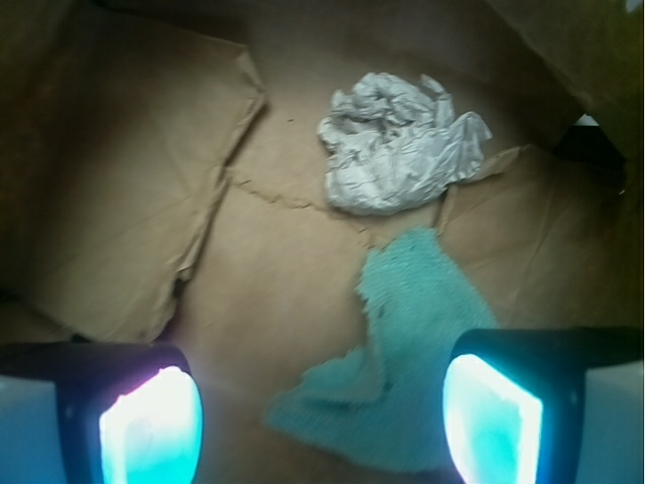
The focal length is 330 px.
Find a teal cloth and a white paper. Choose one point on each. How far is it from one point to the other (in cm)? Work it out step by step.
Teal cloth: at (407, 367), depth ≈ 13.3 cm
White paper: at (398, 150), depth ≈ 12.7 cm
Offset across the image ≈ 8.6 cm
Depth offset = 13.3 − 12.7 = 0.6 cm
Total distance = √(offset across the image² + depth offset²) = √(8.6² + 0.6²) = 8.6 cm
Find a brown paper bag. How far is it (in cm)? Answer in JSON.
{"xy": [273, 273], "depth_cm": 16.3}
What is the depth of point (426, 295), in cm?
14.5
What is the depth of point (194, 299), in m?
0.162
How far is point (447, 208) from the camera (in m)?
0.150
